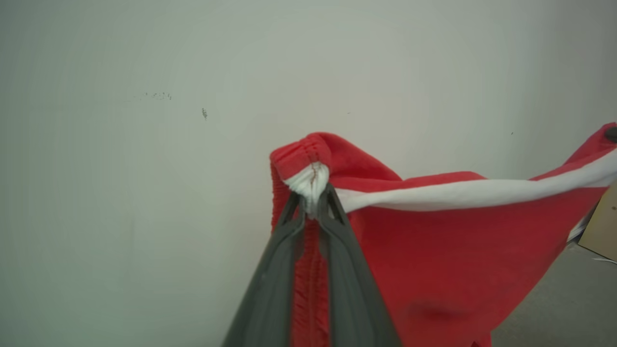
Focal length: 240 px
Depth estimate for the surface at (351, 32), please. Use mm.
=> It's roughly 270mm from the lens.
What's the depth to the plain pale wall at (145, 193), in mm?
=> Roughly 229mm.
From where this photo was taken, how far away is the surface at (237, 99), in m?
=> That's 0.239m.
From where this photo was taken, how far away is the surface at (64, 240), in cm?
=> Close to 21.1cm.
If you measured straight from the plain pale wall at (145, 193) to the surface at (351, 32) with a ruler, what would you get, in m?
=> ~0.283m
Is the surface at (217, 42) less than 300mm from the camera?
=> Yes.
